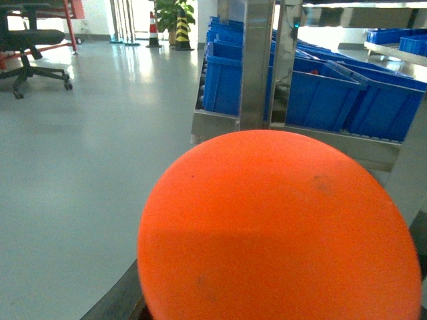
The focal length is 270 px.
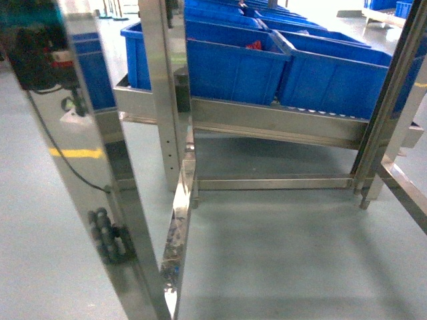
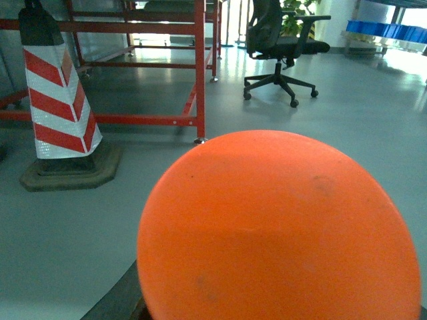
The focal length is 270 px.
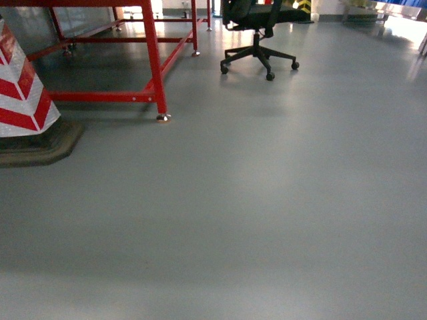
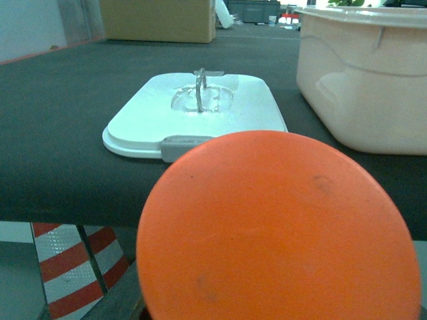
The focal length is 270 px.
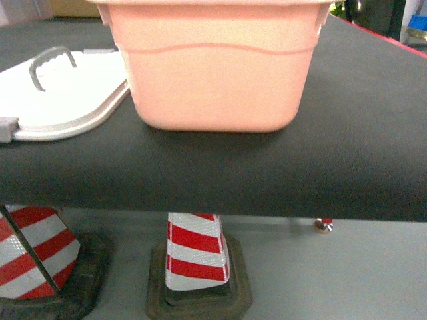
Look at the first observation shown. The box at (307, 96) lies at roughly 816 mm from the camera.
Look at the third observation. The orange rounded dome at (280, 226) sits 63 mm from the camera.
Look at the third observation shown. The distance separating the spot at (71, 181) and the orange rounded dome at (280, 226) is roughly 1187 mm.
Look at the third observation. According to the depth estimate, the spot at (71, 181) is 1083 mm from the camera.
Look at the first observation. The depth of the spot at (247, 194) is 70 mm.
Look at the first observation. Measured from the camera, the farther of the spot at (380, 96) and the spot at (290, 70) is the spot at (380, 96).
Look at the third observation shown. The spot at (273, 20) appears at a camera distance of 1821 mm.
